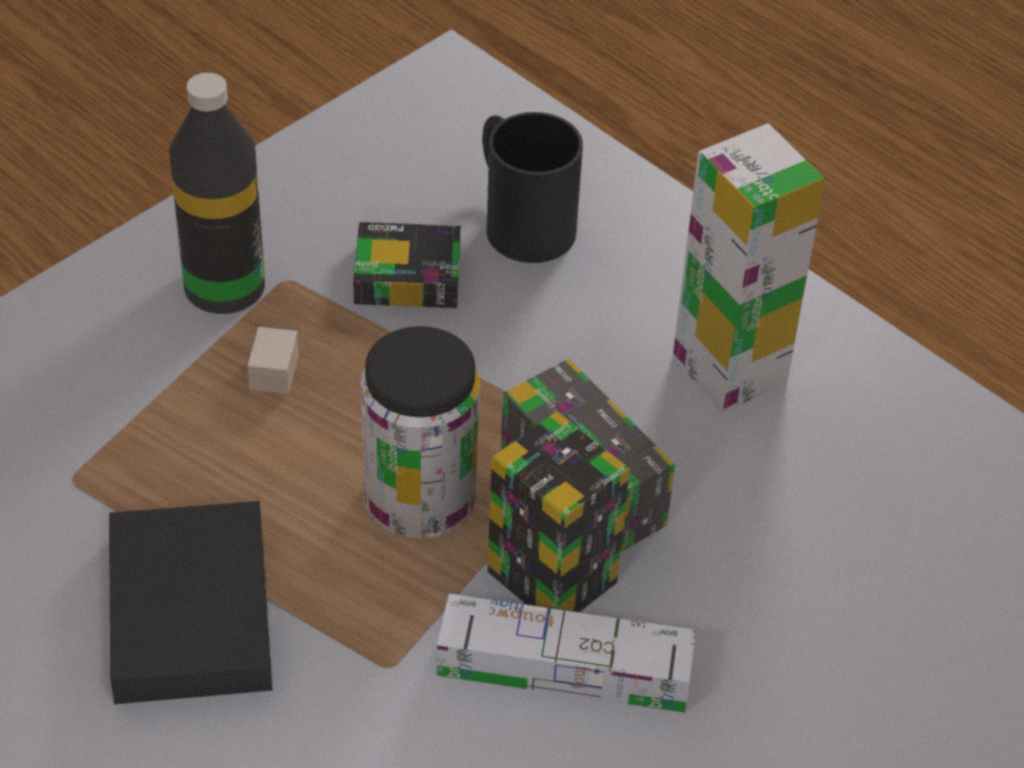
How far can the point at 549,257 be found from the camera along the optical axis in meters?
1.877

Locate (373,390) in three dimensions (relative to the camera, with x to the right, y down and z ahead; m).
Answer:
(-0.099, 0.005, 1.573)

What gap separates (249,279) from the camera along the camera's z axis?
5.939 ft

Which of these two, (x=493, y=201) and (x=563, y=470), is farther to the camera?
(x=493, y=201)

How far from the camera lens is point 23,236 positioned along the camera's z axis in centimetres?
292.3

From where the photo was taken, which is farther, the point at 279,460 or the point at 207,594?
the point at 279,460

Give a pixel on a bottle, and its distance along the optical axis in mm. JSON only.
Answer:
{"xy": [217, 202], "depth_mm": 1733}

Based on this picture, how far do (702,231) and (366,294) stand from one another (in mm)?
305

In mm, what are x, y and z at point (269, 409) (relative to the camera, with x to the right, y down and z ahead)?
(-192, 20, 1755)

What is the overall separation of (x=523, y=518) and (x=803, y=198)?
1.039 feet

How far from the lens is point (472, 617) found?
1578mm

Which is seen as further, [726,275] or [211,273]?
[211,273]

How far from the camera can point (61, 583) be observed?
1.635m

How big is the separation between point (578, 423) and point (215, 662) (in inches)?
12.75

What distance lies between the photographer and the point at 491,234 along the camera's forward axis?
1882mm

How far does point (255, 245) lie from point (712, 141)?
4.626 ft

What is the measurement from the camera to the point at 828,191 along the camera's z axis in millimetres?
3034

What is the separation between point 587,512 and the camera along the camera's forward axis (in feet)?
5.063
